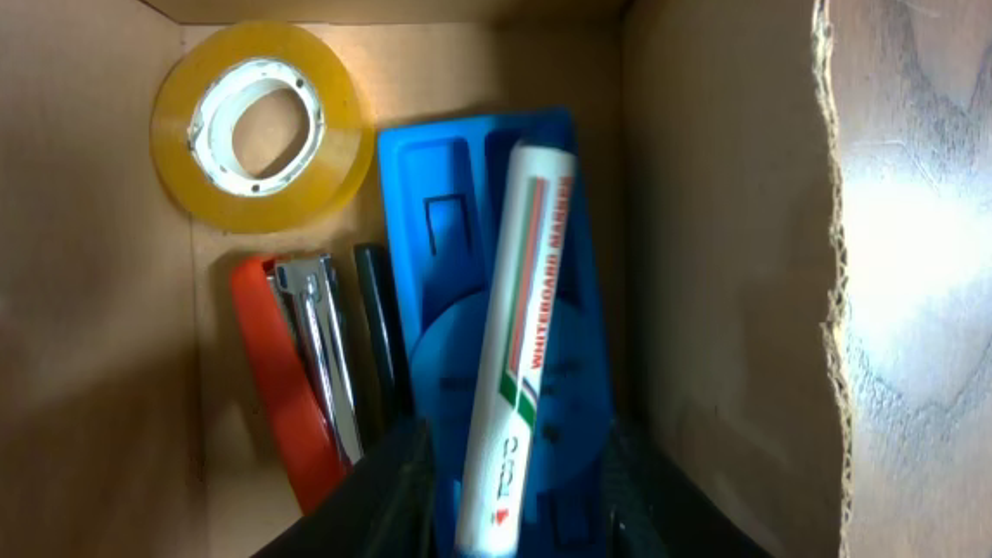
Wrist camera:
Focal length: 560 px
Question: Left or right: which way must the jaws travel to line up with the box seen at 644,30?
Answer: right

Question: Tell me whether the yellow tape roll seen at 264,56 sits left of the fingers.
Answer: Yes.

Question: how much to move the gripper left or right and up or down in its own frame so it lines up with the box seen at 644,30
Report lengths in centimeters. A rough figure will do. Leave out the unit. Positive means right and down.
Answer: [+3, -6]

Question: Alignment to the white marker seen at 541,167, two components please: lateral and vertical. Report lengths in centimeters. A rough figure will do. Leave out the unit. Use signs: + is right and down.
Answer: [+1, -3]

